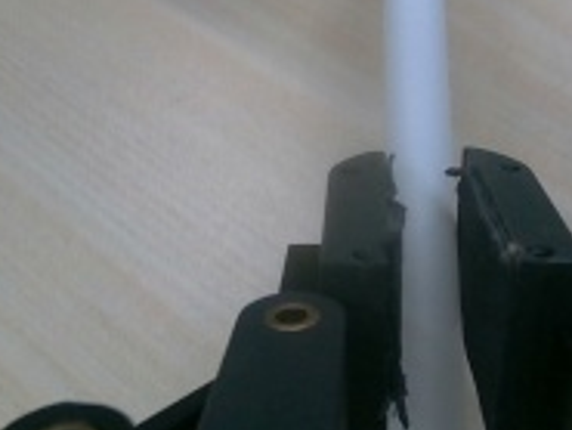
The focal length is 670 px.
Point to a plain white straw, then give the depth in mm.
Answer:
(418, 20), 122 mm

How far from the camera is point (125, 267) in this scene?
14.1cm

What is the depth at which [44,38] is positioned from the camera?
0.569 feet

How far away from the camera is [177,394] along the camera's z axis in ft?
0.418

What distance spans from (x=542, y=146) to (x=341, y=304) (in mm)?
83

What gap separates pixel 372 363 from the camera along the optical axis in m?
0.080

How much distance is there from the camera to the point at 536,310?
74 mm

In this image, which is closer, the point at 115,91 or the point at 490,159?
the point at 490,159

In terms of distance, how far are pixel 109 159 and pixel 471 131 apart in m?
0.081

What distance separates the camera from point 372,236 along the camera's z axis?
82 millimetres

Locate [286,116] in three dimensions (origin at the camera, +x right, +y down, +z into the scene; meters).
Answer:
(0.000, -0.023, 0.153)

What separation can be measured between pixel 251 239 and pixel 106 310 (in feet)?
0.102

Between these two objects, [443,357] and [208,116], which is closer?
[443,357]

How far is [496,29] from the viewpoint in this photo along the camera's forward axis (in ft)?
0.515

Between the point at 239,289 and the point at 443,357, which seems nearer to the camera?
the point at 443,357

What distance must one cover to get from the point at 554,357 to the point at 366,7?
0.114 m

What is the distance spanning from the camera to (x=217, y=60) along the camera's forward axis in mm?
163

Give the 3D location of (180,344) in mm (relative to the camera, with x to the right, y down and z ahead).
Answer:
(-19, 24, 132)
